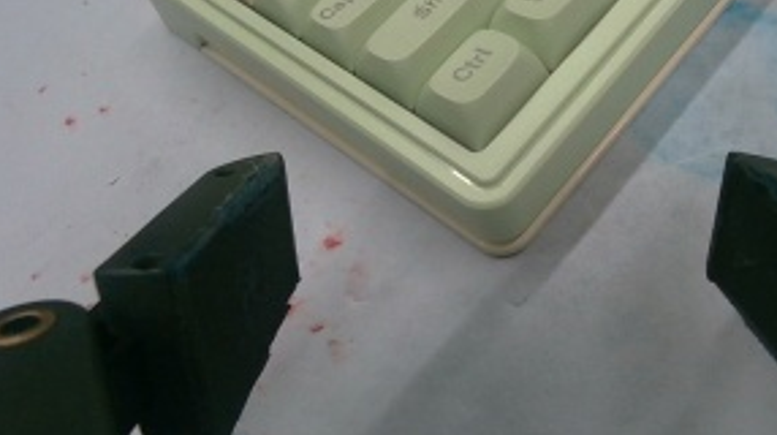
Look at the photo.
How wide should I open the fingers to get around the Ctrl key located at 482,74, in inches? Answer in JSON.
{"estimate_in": 0.8}
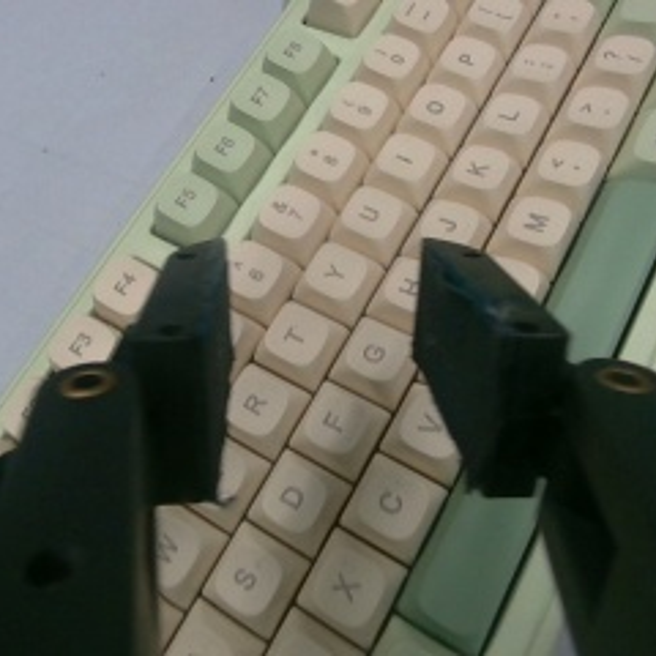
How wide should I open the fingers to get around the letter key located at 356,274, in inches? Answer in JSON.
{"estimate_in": 0.6}
